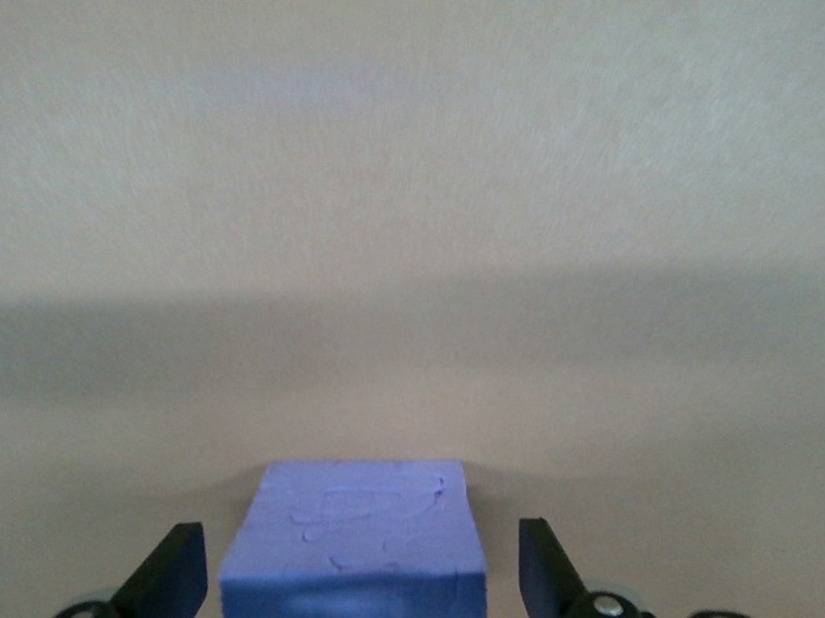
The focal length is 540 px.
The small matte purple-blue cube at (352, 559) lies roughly 4.2 centimeters from the fingertips.
